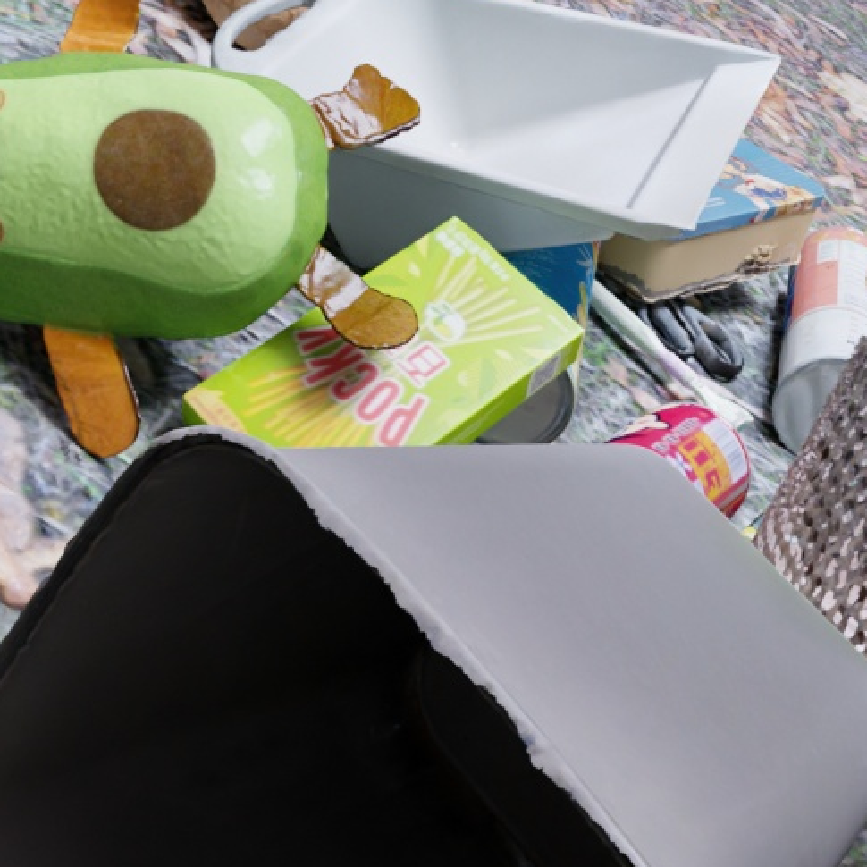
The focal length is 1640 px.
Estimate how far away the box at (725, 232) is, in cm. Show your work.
Endpoints: (636, 297), (803, 173)
True span ≈ 13.1 cm
Span in the image = sqrt((803 - 636)^2 + (297 - 173)^2) = 208 px
Depth = focal length * true span / span in the image = 1640 * 13.1 / 208 = 103.3 cm
